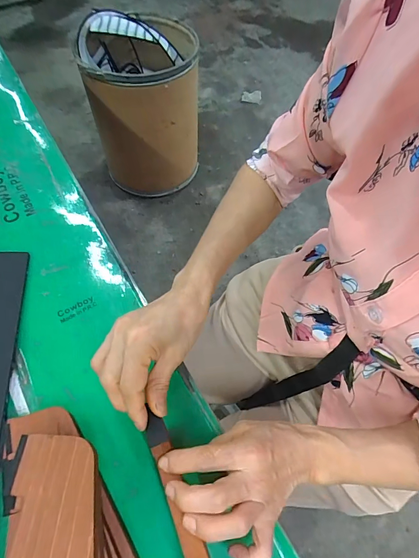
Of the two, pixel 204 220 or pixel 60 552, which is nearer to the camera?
pixel 60 552

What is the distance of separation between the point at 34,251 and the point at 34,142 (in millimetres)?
206

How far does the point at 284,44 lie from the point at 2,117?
7.124ft

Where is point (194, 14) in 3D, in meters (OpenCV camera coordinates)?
(-0.104, -1.845, 2.262)

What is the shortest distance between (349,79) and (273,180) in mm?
147

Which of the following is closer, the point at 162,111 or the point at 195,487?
the point at 195,487

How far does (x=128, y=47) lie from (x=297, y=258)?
1.079 metres

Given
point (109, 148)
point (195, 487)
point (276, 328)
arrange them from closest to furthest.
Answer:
point (195, 487)
point (276, 328)
point (109, 148)

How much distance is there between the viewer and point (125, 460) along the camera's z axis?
31.0 cm

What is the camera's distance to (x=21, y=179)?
0.475 meters

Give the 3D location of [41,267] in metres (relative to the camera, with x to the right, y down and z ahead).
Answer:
(-0.207, -0.015, 0.409)

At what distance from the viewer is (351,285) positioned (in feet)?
0.783

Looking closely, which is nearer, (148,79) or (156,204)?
(148,79)

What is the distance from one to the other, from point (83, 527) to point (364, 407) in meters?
0.290

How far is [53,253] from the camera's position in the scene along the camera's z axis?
16.46 inches

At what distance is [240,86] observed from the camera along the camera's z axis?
5.860 feet

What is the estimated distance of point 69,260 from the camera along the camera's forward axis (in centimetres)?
41.7

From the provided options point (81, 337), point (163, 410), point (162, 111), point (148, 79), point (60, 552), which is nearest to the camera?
point (60, 552)

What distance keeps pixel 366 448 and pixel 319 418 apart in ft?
0.404

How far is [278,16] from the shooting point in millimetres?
2187

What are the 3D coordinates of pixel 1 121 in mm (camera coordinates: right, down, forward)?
(-335, -254, 531)

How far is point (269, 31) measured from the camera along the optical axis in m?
2.148

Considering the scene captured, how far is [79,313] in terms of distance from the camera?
381 millimetres
